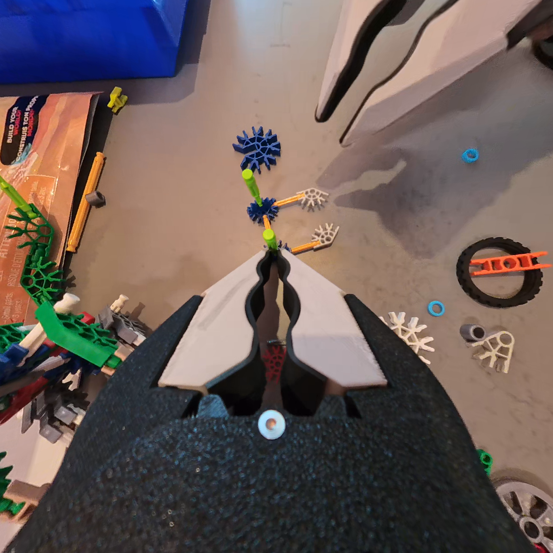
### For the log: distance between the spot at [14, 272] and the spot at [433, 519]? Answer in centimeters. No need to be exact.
~25 centimeters.

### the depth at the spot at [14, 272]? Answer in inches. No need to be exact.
~6 inches.

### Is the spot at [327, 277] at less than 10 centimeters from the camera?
No.

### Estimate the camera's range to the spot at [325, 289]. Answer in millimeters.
~99 millimeters.

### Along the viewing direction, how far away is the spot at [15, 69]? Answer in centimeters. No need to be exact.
~21 centimeters.

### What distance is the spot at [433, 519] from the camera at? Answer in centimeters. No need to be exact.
~4 centimeters.

